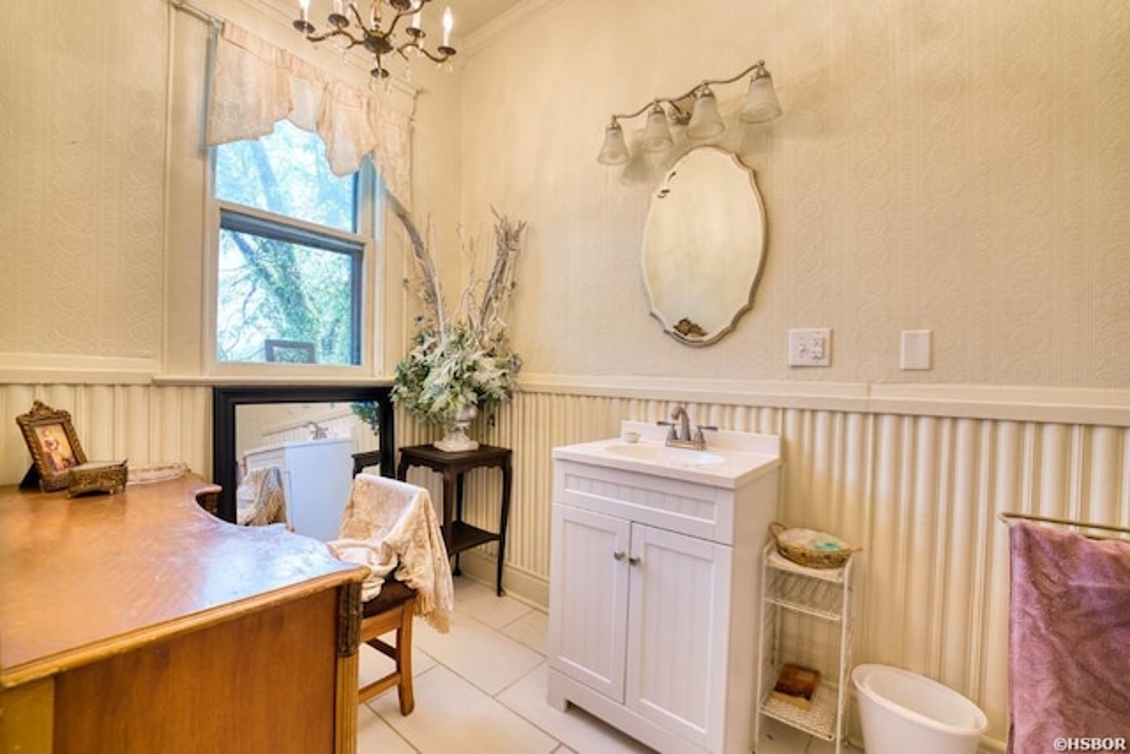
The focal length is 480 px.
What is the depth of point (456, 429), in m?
2.568
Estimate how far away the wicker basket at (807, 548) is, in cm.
153.9
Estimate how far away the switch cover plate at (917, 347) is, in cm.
155.5
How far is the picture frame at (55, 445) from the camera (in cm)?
152.2
